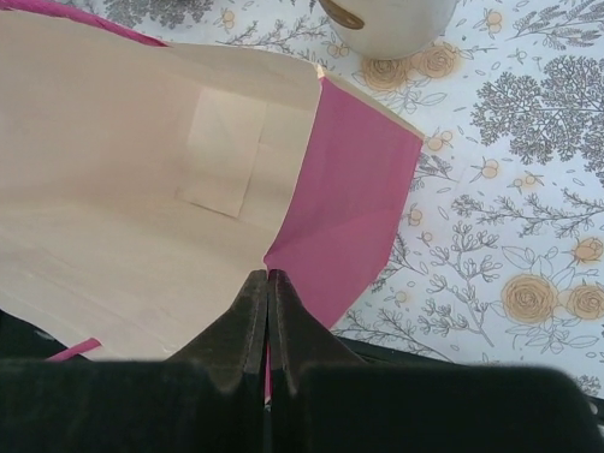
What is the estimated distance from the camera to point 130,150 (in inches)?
13.53

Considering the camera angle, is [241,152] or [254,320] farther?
[241,152]

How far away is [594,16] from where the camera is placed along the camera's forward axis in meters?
0.361

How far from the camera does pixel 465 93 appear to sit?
0.384m

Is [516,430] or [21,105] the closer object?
[516,430]

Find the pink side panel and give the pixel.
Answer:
(353,198)

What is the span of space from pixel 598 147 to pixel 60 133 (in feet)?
1.246

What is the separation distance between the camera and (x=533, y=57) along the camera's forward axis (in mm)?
372

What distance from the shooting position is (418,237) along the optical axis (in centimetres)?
39.8

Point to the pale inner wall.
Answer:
[93,192]

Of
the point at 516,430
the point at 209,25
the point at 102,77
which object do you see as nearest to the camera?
the point at 516,430

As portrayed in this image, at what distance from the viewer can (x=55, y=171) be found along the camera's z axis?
0.285 metres

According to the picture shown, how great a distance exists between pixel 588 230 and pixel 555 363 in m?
0.106

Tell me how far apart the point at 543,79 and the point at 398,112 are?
11.0cm

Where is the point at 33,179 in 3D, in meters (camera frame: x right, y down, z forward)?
(-0.161, -0.028, 0.272)

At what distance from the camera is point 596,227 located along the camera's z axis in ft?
1.202

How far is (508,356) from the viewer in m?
0.385

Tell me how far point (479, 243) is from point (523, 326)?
0.239ft

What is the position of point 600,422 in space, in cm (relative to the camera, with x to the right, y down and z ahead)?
(22.7, 14.9, 37.1)
